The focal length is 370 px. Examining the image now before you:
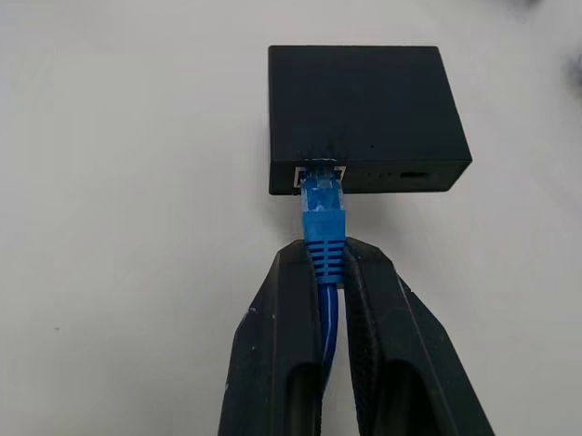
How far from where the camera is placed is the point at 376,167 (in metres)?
0.099

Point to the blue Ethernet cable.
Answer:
[324, 242]

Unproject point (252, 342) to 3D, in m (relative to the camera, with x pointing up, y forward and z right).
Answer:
(-0.022, 0.064, -0.007)

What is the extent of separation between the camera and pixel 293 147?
0.096 metres

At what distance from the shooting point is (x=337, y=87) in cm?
10.5

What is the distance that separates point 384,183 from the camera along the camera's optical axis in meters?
0.106

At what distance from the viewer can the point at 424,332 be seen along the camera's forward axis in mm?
65

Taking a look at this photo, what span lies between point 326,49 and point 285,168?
42mm

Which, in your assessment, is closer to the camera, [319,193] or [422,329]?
[422,329]

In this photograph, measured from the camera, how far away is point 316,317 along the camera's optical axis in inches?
2.61

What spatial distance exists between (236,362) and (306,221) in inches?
1.68

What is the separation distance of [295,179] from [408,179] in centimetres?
3.2

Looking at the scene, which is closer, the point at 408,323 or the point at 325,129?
the point at 408,323

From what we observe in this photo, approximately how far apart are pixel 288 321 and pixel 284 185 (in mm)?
48

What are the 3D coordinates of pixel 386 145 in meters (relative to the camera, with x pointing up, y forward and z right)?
(0.019, 0.099, 0.026)

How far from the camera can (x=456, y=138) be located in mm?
102

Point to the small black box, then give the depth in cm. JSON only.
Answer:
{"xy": [362, 112], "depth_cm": 10.2}

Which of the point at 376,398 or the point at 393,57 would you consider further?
the point at 393,57

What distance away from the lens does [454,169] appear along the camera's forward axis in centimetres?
10.2
